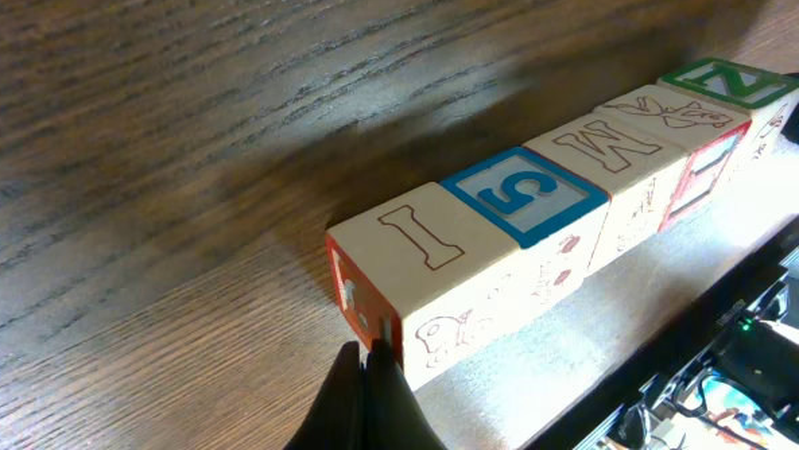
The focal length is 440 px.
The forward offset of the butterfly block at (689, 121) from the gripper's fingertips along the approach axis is 2 inches.
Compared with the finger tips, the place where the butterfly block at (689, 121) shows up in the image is higher.
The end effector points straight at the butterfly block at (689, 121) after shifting 4 inches to the right and 2 inches up.
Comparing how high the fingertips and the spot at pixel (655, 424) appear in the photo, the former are higher.
